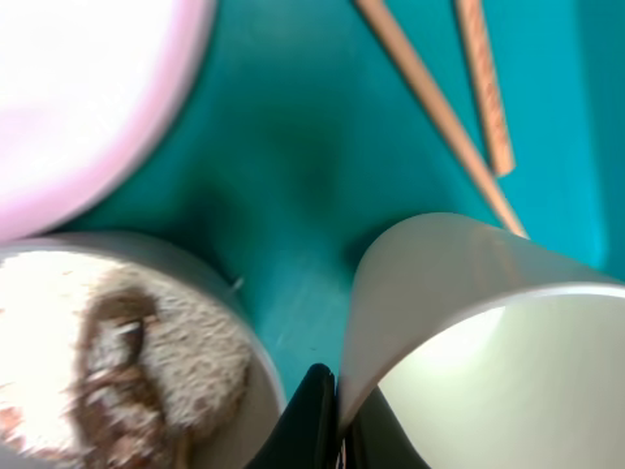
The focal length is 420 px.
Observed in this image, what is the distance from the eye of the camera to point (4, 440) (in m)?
0.15

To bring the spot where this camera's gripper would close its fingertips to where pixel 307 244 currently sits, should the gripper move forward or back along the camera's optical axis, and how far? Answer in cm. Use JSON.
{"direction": "forward", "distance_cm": 6.5}

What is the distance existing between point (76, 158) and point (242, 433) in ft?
0.37

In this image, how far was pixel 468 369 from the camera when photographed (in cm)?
14.2

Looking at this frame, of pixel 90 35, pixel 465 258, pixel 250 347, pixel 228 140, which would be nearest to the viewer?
pixel 465 258

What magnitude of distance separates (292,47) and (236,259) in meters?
0.08

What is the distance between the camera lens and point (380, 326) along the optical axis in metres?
0.08

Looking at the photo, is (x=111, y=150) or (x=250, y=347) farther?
(x=250, y=347)

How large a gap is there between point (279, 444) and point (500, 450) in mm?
87

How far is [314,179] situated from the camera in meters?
0.15

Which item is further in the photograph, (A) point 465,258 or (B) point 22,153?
(B) point 22,153

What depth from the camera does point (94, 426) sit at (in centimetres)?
14.3

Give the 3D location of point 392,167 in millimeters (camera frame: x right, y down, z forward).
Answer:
(29, -25, 153)

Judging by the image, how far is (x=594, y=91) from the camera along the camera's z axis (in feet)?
0.49

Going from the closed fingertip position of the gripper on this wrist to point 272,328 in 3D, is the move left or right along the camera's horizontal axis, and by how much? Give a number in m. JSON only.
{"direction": "left", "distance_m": 0.021}

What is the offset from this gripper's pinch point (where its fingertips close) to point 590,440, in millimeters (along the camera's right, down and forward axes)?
(66, 19, 7)

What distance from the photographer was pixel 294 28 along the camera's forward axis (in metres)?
0.14

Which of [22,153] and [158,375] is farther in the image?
[158,375]

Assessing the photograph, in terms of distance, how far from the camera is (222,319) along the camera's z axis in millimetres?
162

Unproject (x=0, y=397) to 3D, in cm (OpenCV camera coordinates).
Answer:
(-10.5, 5.5, 14.8)

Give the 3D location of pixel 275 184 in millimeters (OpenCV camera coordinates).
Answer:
(-13, -18, 152)

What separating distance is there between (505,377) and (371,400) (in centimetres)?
7.9

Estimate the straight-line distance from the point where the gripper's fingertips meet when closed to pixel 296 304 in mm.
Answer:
74

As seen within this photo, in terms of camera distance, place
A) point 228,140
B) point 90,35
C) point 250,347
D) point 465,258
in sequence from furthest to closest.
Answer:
1. point 250,347
2. point 228,140
3. point 90,35
4. point 465,258

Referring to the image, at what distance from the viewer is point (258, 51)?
0.14m

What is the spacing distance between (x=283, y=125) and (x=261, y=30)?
0.03 meters
